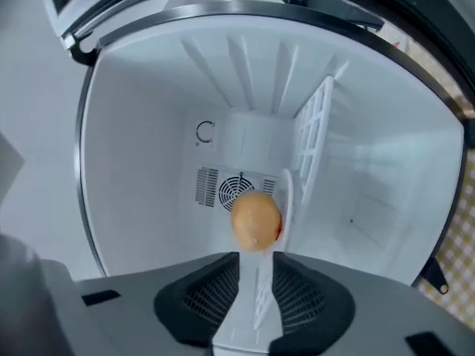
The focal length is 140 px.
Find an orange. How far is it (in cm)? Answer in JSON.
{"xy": [255, 220], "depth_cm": 14.9}
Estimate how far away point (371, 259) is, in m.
0.18
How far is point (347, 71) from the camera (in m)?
0.09
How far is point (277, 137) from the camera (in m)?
0.28
